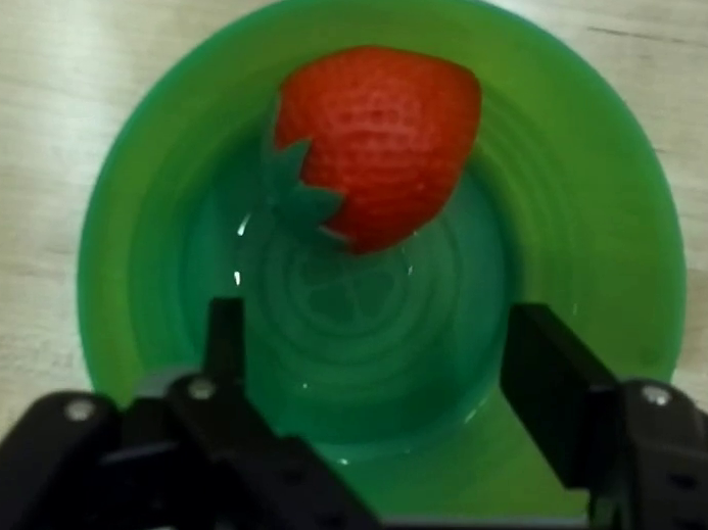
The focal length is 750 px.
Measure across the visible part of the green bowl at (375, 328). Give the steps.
Actual size ≈ 12.3 cm
Edges: (124, 126), (674, 361)
Size in pixels = √((674 − 124)² + (361 − 126)²) = 598 px
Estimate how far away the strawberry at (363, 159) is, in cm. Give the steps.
Actual size ≈ 4.0 cm
Edges: (338, 241), (397, 50)
Size in pixels = √((397 − 338)² + (241 − 50)²) = 200 px
Distance from the camera = focal length × actual size ÷ size in pixels = 750 × 4.0 ÷ 200 = 15.0 cm
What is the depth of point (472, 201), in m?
0.188
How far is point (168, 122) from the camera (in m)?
0.155
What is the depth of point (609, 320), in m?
0.165
